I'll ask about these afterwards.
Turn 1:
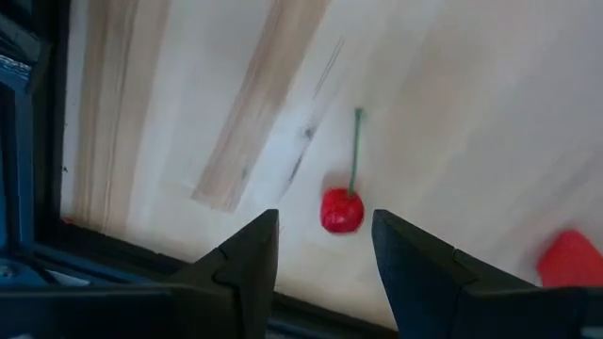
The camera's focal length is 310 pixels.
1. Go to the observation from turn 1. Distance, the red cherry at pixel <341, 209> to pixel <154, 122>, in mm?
100 mm
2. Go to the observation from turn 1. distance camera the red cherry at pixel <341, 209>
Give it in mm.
149 mm
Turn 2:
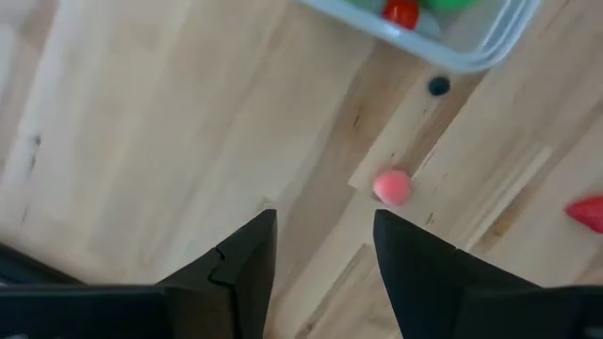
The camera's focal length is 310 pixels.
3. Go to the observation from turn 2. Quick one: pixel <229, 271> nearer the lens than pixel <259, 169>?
yes
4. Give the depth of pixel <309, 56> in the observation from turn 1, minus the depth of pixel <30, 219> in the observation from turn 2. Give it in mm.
-152 mm
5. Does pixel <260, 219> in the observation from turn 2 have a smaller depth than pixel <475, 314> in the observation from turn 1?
no
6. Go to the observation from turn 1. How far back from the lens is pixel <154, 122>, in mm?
146 mm
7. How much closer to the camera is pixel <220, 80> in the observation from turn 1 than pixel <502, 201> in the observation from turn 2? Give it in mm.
134 mm
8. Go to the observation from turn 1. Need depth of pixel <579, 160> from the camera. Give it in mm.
149 mm
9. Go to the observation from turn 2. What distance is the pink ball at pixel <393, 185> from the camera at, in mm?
256 mm
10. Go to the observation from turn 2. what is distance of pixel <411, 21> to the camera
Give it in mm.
219 mm
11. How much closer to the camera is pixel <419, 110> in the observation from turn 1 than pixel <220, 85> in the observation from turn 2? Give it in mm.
107 mm
